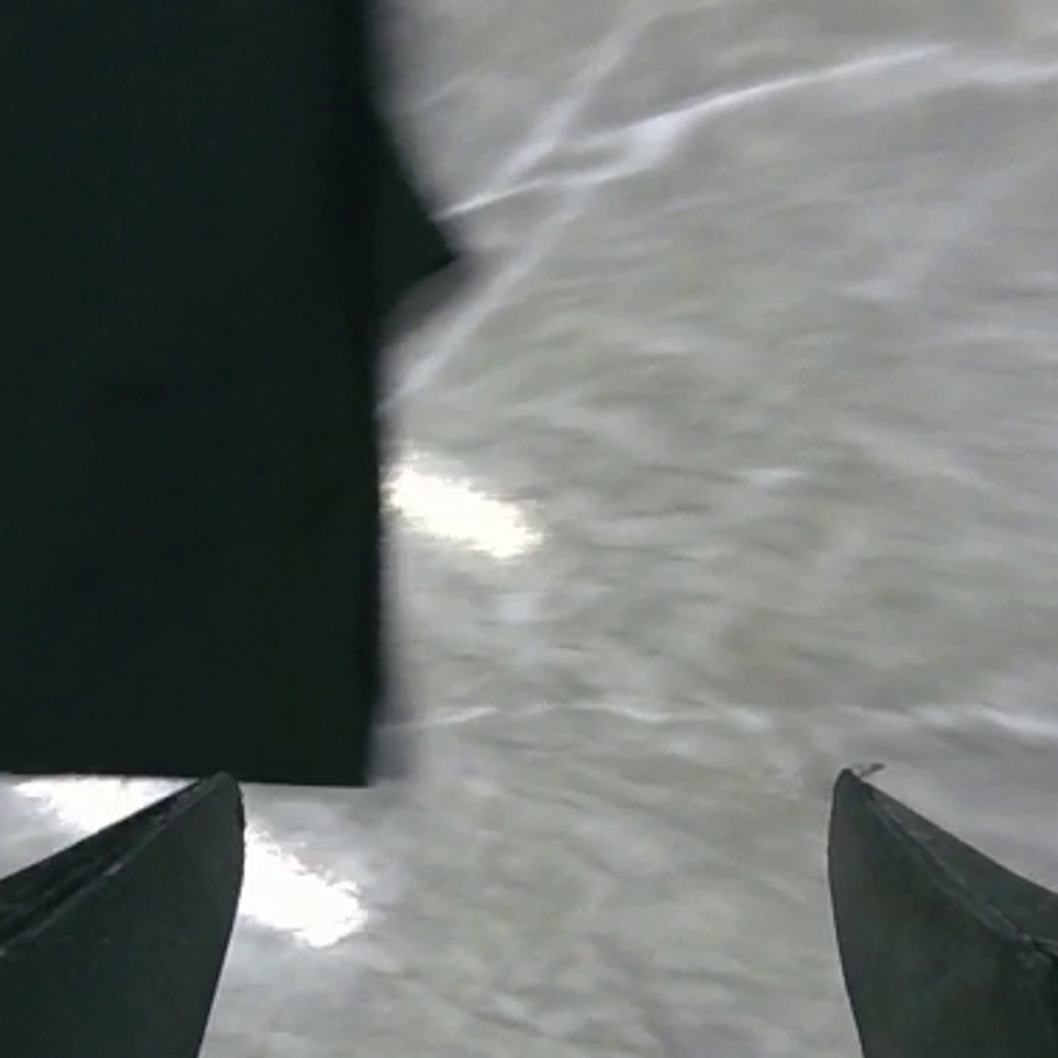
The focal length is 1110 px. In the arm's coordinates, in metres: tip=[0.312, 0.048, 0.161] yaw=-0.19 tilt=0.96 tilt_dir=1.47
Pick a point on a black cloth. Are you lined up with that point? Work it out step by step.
Black cloth: pixel (26, 287)
Spot straight below the gripper: (631, 780)
Gap right in the image ≈ -0.170 m
Gap up in the image ≈ 0.141 m
Image right, in the arm's axes = (cos(yaw), sin(yaw)) = (cos(-0.19), sin(-0.19)) = (0.982, -0.189)
Image up, in the arm's axes = (-sin(yaw), cos(yaw)) = (0.189, 0.982)
Move = gap right × image right + gap up × image up = -0.170 × (0.982, -0.189) + 0.141 × (0.189, 0.982) = (-0.140, 0.171) m
Target = tip + move = (0.312, 0.048) + (-0.140, 0.171) = (0.172, 0.219) m
Distance to move = √((-0.140)² + 0.171²) = 0.221 m
Lined up (within 0.02 m)? 0.221 ≥ 0.02, so no
